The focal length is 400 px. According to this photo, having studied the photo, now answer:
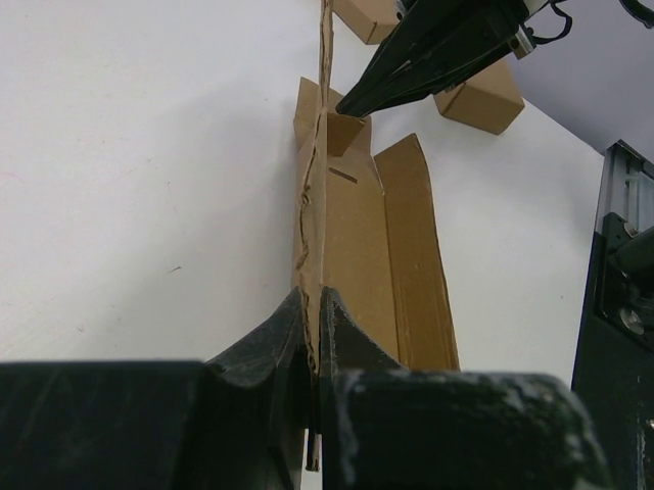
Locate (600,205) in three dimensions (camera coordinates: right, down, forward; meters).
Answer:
(0.367, -0.059, 0.540)

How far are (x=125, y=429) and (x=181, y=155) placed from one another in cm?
32.3

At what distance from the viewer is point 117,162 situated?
29.7cm

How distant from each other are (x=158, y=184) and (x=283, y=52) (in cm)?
24.9

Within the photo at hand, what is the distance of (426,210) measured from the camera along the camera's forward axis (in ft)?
1.032

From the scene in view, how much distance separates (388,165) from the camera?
1.185ft

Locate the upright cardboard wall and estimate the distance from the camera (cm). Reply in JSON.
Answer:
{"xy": [360, 255], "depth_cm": 31.0}

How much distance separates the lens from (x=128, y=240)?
268 mm

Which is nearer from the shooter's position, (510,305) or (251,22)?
(510,305)

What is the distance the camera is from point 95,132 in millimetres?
305

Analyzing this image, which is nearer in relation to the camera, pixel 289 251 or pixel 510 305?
pixel 289 251

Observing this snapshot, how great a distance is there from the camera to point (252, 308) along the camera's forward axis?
27.3cm

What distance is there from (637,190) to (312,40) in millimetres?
535

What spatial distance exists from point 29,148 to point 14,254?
88mm

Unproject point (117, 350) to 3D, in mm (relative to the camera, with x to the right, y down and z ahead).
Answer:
(-124, 59, 229)

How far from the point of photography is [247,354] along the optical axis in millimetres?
83

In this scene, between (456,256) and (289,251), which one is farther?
(456,256)

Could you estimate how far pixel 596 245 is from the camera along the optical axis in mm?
478
